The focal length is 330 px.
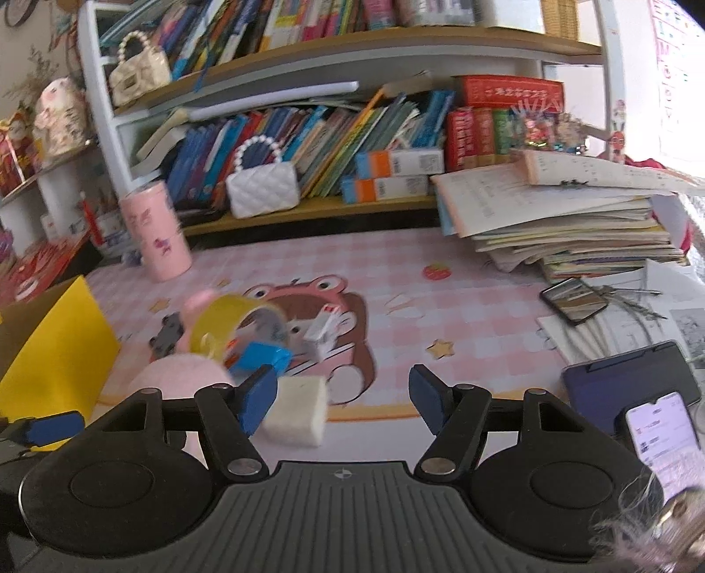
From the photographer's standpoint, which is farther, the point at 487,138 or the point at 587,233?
the point at 487,138

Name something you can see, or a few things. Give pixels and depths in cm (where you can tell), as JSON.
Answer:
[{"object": "tape", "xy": [224, 324], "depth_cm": 25.7}, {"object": "cream sponge block", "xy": [299, 410], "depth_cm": 23.5}, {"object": "tablet", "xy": [630, 384]}]

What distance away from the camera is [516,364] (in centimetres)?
26.7

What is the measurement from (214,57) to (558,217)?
24.32 inches

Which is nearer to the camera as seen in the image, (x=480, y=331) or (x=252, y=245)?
(x=480, y=331)

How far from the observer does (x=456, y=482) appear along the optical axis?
52 mm

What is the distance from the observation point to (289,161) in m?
0.567

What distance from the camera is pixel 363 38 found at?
0.382m

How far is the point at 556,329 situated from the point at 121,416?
1.178ft

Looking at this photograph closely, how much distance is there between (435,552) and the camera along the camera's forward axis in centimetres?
3.5

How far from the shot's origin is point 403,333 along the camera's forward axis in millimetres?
329

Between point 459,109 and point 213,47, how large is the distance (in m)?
0.470

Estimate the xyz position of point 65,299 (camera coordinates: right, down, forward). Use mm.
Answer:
(-310, 7, 274)

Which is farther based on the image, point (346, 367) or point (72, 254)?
point (72, 254)

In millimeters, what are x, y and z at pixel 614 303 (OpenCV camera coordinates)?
(314, 12, 280)

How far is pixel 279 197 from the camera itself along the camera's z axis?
55.7cm

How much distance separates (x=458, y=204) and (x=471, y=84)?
308mm

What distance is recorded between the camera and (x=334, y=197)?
0.591 m
